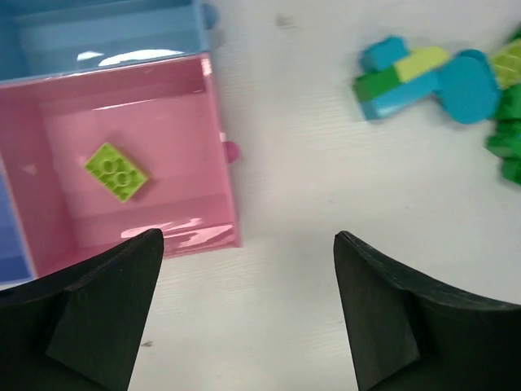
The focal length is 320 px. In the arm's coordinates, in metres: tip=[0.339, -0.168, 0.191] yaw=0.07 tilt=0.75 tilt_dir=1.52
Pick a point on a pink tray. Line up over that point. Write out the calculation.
Pink tray: pixel (221, 204)
Going straight down, the gripper lands at: (236, 205)
Error right in the picture ≈ -0.012 m
Error up in the picture ≈ -0.010 m
Picture right, in the arm's axes = (cos(yaw), sin(yaw)) = (cos(0.07), sin(0.07)) = (0.998, 0.070)
Picture up, in the arm's axes = (-sin(yaw), cos(yaw)) = (-0.070, 0.998)
Move = error right · picture right + error up · picture up = -0.012 · (0.998, 0.070) + (-0.010) · (-0.070, 0.998) = (-0.011, -0.011) m
New position = tip + move = (0.339, -0.168) + (-0.011, -0.011) = (0.328, -0.179) m
Distance to move = √((-0.011)² + (-0.011)²) = 0.016 m
Lined up to begin with (within 0.02 m)? 0.016 < 0.02, so yes
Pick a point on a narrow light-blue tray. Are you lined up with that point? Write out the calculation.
Narrow light-blue tray: pixel (107, 41)
Going straight down, the gripper lands at: (236, 205)
Error right in the picture ≈ -0.112 m
Error up in the picture ≈ 0.139 m
Picture right, in the arm's axes = (cos(yaw), sin(yaw)) = (cos(0.07), sin(0.07)) = (0.998, 0.070)
Picture up, in the arm's axes = (-sin(yaw), cos(yaw)) = (-0.070, 0.998)
Move = error right · picture right + error up · picture up = -0.112 · (0.998, 0.070) + 0.139 · (-0.070, 0.998) = (-0.122, 0.131) m
New position = tip + move = (0.339, -0.168) + (-0.122, 0.131) = (0.217, -0.037) m
Distance to move = √((-0.122)² + 0.131²) = 0.179 m
Lined up (within 0.02 m)? 0.179 ≥ 0.02, so no
